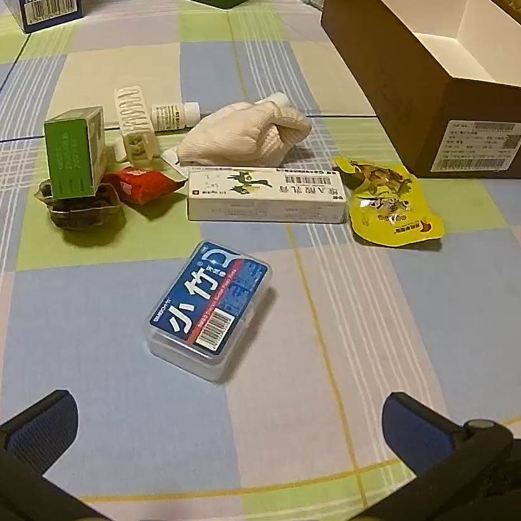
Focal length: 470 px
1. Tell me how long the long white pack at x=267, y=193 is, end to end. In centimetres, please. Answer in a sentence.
It's about 12.8 centimeters long.
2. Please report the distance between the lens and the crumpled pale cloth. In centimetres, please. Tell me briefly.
Roughly 37.0 centimeters.
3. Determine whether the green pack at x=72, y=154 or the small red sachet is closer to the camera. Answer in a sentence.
It looks like the green pack is nearer.
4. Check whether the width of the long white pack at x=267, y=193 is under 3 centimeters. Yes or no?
No
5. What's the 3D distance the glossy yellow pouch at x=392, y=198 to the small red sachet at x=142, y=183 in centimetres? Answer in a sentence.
They're about 20.9 centimeters apart.
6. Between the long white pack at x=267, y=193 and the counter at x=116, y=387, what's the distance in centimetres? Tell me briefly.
Looks like 18.5 centimeters.
